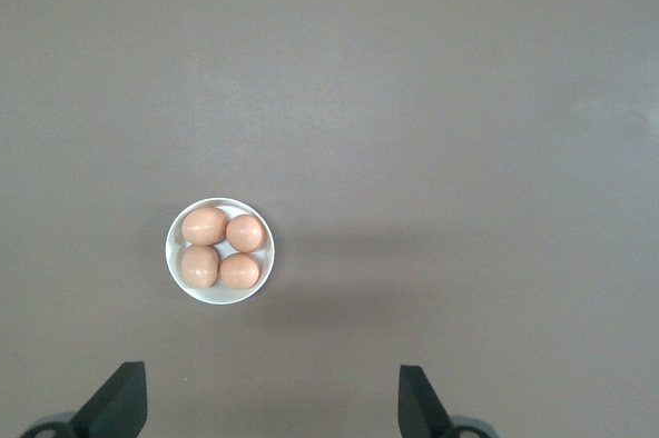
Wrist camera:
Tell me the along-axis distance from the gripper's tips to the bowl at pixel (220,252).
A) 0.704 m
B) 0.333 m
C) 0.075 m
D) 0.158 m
B
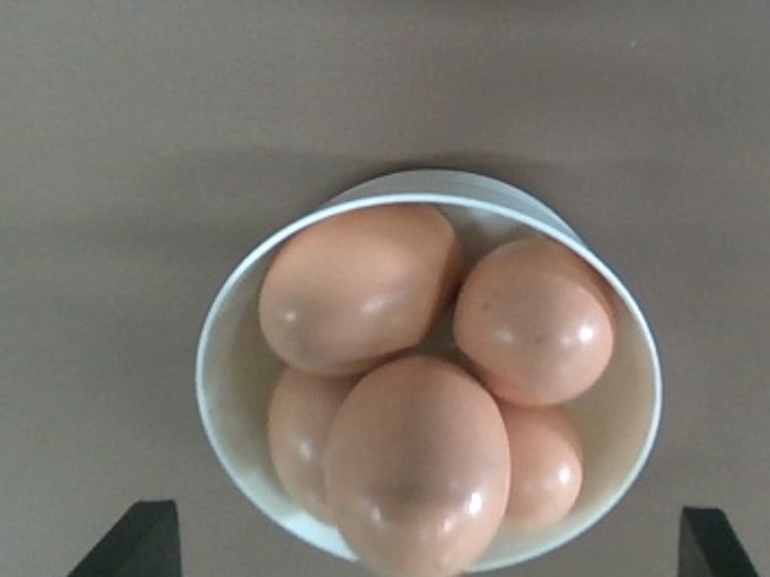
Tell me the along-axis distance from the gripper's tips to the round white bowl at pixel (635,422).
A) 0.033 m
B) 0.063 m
B
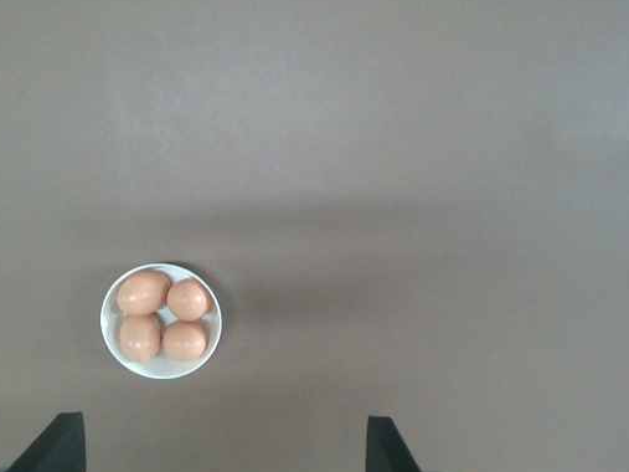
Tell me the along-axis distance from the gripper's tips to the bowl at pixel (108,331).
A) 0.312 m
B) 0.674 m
A
